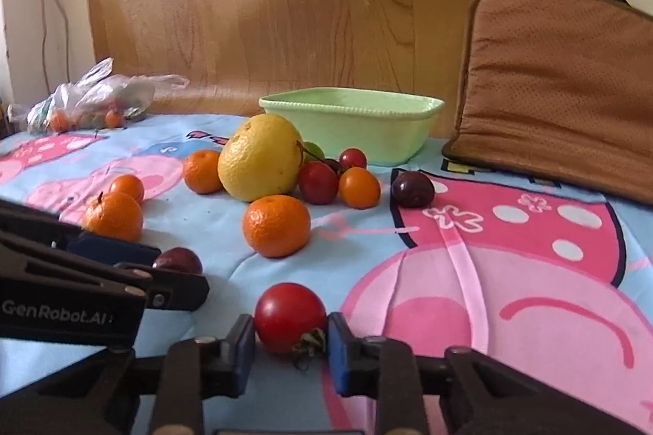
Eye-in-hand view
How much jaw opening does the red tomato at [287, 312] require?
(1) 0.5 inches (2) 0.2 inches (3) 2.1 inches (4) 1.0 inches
4
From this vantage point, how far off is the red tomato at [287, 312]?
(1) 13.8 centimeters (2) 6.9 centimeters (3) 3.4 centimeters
1
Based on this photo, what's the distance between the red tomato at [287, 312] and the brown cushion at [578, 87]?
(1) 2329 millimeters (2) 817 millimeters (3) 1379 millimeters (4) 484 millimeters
4
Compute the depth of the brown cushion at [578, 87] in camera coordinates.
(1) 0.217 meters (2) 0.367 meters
2
